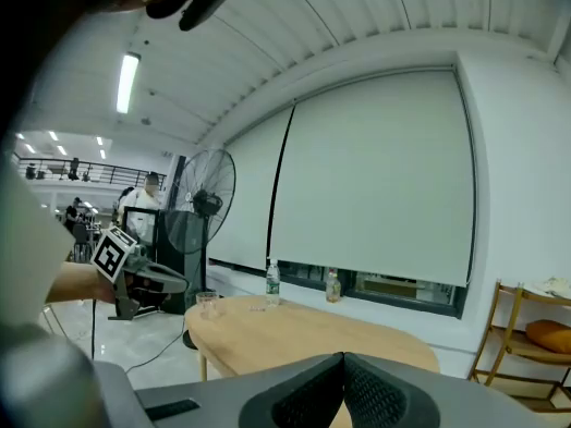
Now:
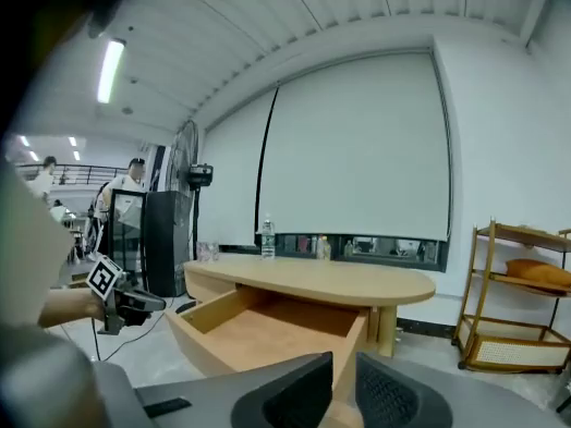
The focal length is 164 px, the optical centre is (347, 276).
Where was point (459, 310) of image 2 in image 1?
[471, 365]
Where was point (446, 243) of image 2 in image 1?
[464, 289]
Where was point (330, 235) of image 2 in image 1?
[342, 270]
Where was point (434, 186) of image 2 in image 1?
[456, 225]
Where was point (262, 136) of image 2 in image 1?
[277, 157]
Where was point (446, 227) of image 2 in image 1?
[466, 271]
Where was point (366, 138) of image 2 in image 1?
[384, 167]
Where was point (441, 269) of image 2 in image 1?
[457, 315]
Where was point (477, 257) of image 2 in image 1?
[497, 312]
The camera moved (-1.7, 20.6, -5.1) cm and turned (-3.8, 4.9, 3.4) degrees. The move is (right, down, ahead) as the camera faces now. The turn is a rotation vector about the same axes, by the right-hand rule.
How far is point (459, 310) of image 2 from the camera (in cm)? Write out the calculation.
Same point in image 1: (471, 365)
Lens distortion: too large to triangulate
Depth by eye ≈ 88.4 cm
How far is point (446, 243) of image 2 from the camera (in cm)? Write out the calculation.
Same point in image 1: (464, 289)
Lens distortion: too large to triangulate
Depth by eye ≈ 106.5 cm
